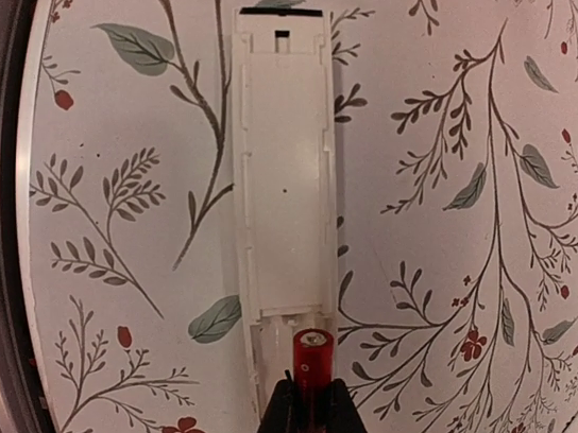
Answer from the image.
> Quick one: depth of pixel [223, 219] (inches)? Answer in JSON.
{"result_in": 4.7}
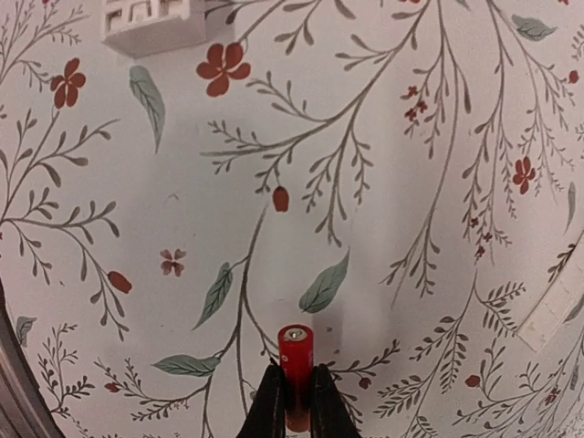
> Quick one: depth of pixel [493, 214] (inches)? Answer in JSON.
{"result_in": 4.2}
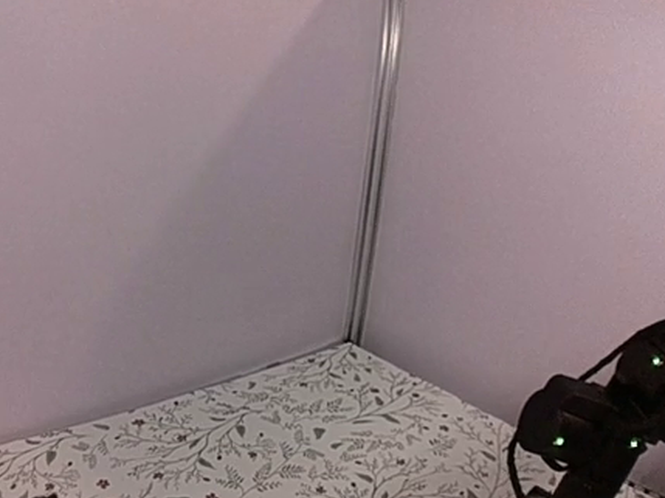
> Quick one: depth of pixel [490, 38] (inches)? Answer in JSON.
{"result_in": 33.6}
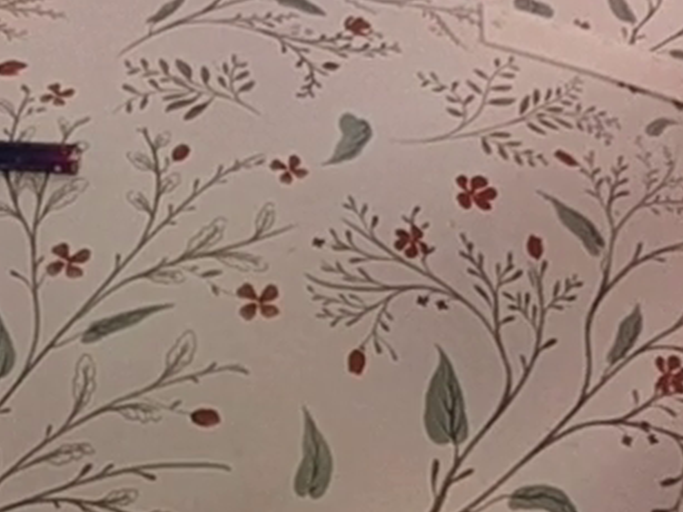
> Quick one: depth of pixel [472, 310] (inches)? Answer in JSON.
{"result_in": 9.8}
